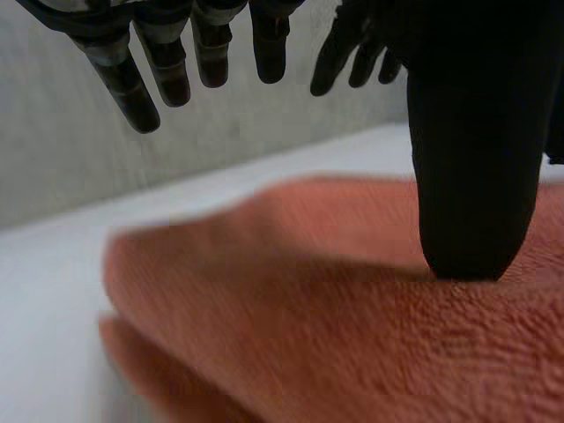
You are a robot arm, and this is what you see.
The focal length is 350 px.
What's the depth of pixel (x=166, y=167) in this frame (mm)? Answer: It's roughly 631 millimeters from the lens.
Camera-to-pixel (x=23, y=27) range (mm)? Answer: It's about 487 millimeters away.
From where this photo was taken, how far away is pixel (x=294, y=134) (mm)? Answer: Somewhere near 765 millimeters.
